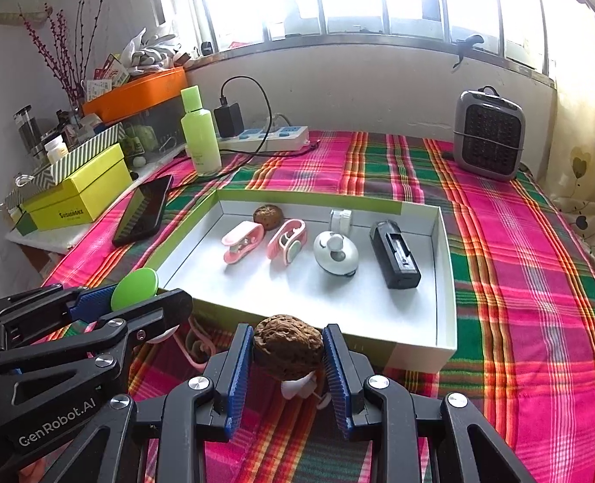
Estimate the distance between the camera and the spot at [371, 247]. 9.4 inches
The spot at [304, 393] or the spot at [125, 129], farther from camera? the spot at [125, 129]
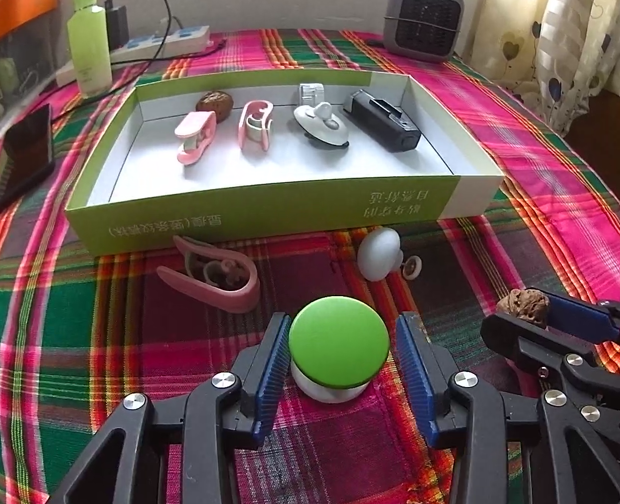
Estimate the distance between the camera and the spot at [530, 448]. 2.0 inches
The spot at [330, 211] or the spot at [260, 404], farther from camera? the spot at [330, 211]
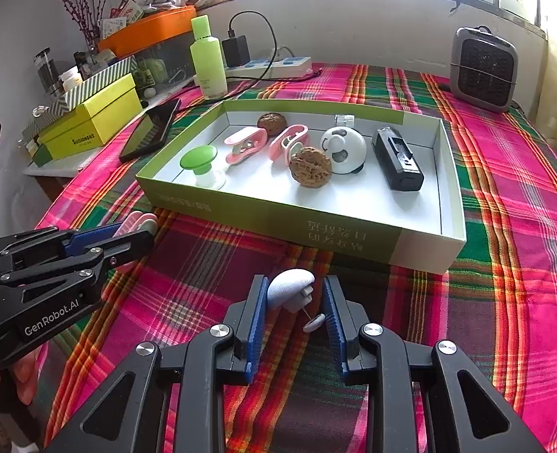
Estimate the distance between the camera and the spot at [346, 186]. 7.3 inches
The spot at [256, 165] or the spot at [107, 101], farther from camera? the spot at [107, 101]
